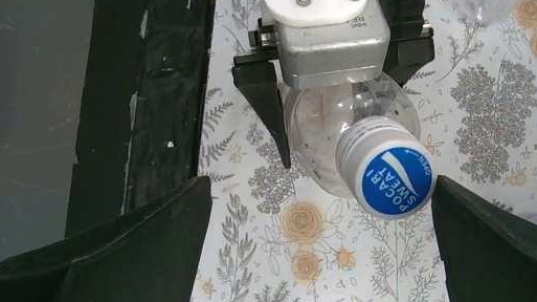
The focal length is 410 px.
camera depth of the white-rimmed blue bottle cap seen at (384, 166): 5 in
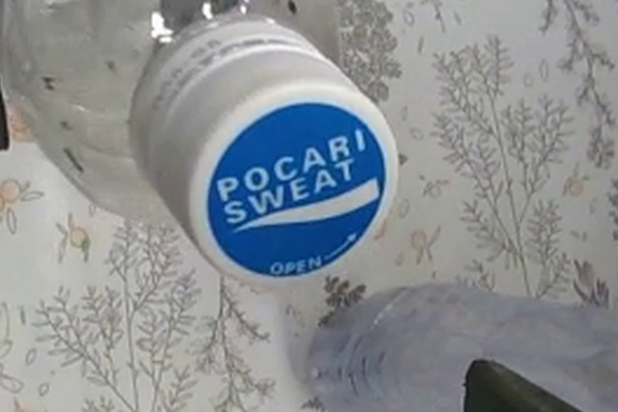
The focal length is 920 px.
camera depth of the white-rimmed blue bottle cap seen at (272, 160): 5 in
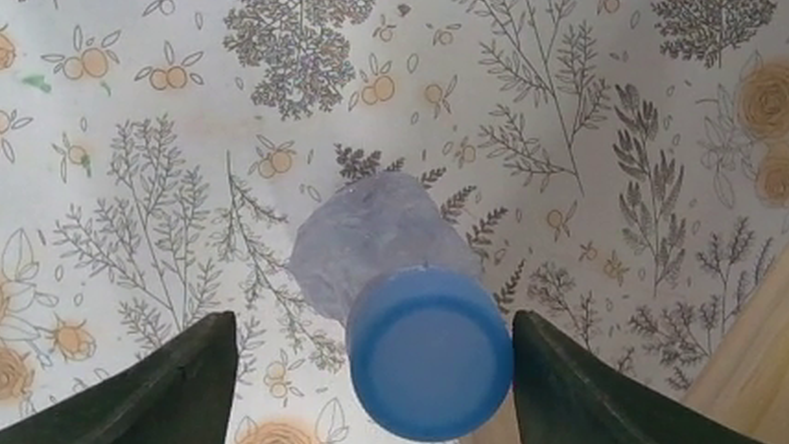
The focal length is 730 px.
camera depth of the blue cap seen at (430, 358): 6 in
